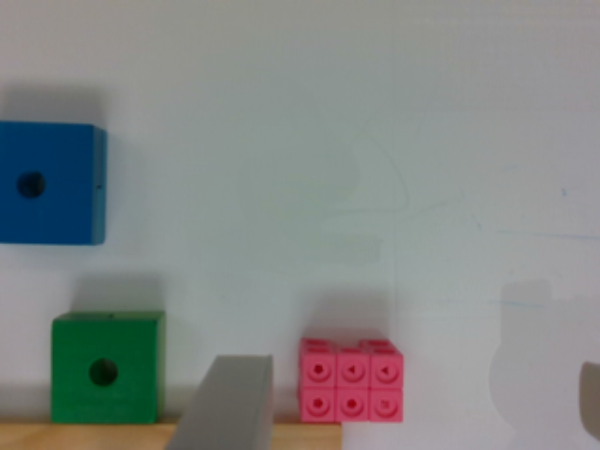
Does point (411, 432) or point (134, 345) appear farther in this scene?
point (411, 432)

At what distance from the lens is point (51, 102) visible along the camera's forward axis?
1.175ft

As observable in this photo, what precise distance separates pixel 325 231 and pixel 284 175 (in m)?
0.045

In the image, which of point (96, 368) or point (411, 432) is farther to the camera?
point (411, 432)

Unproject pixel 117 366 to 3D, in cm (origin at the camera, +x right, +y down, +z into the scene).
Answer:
(-10.7, 8.3, 33.6)

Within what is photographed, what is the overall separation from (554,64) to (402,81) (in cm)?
9.9

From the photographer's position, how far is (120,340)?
1.100 feet

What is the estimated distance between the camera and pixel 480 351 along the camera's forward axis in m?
0.375

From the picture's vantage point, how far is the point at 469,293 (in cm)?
37.4

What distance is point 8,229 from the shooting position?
332 mm

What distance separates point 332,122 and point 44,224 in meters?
0.183

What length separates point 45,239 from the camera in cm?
33.3

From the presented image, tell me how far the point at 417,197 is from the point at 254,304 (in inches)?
4.93

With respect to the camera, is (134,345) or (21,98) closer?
(134,345)

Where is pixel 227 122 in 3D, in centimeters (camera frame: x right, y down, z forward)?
(-4.7, -6.4, 36.4)

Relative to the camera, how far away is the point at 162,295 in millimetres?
364

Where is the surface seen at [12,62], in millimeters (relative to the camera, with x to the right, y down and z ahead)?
(-178, -99, 357)

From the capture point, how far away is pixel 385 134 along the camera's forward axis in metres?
0.368

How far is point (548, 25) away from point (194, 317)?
0.294 metres

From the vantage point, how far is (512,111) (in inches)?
14.65
